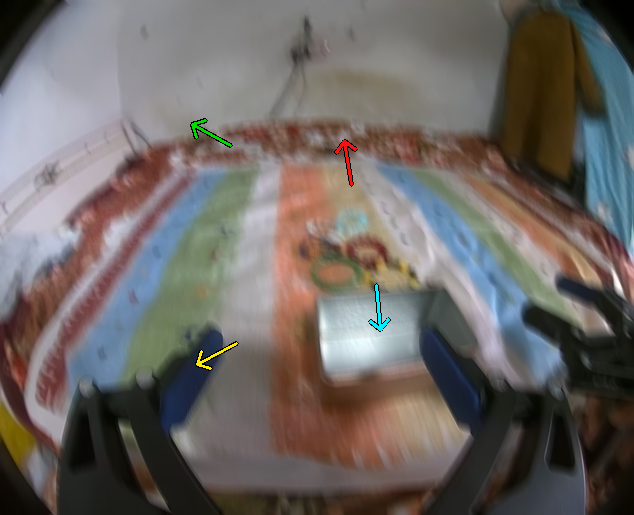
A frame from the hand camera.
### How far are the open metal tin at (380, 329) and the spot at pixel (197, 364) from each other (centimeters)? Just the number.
22.7

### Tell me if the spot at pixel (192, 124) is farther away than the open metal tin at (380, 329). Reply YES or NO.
YES.

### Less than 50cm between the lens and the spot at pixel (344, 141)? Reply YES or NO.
NO.

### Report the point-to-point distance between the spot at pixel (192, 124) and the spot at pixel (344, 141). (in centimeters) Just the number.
74.4

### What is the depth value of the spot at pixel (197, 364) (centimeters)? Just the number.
8.0

